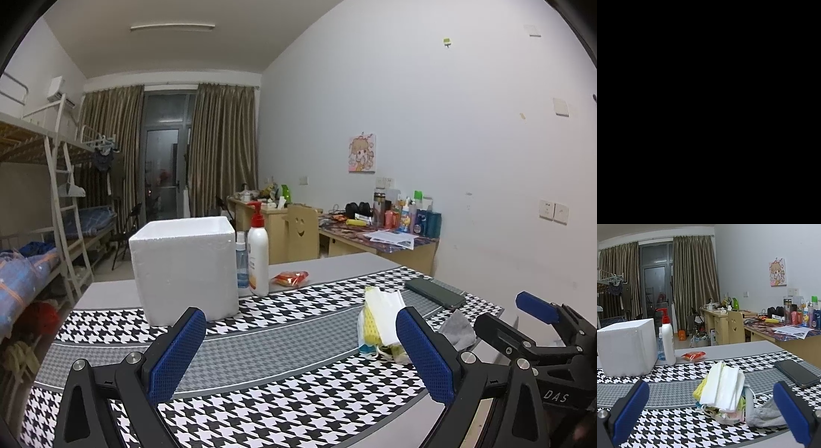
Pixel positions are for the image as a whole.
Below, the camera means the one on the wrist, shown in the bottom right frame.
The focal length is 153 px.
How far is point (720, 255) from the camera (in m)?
3.389
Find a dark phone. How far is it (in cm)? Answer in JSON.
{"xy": [796, 373], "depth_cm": 38.2}
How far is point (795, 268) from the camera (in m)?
1.191
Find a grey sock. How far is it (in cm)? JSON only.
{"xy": [764, 413], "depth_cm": 22.6}
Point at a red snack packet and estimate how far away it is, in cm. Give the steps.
Location: (693, 355)
Edges: (683, 357), (704, 355)
Span in the image = sqrt((704 - 683)^2 + (357 - 355)^2) = 21 px
Physical span ≈ 8.0 cm
Depth = focal length * physical span / span in the image = 153 * 8.0 / 21 = 58.3 cm
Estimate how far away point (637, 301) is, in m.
3.565
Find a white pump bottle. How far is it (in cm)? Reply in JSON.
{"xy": [668, 341], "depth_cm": 49.8}
